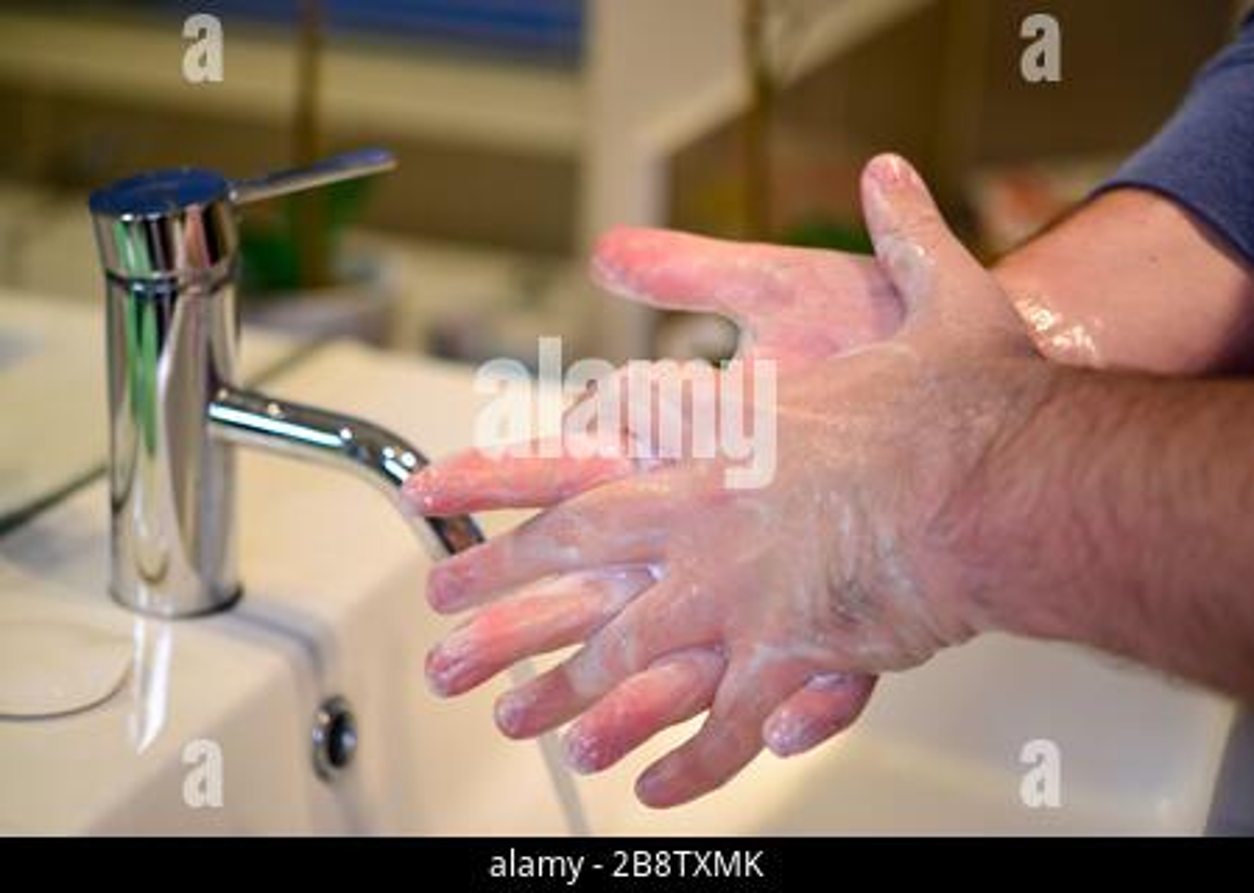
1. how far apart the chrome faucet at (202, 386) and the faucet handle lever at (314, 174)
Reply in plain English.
0.076 meters or so.
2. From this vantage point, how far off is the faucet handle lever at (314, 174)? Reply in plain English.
About 0.830 meters.
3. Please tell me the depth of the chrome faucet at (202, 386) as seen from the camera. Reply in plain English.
0.835 meters, roughly.
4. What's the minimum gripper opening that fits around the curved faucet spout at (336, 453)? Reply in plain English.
0.017 meters
